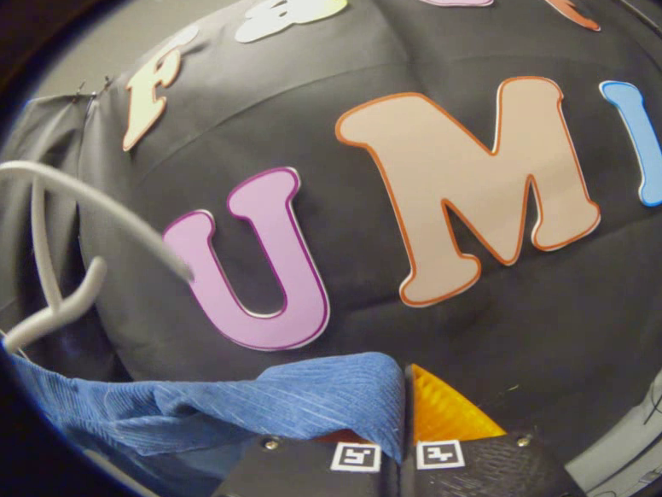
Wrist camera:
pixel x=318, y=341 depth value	39 centimeters
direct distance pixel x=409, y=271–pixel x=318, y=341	18 centimeters
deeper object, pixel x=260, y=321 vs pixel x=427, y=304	pixel x=260, y=321
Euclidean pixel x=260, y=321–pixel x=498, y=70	57 centimeters
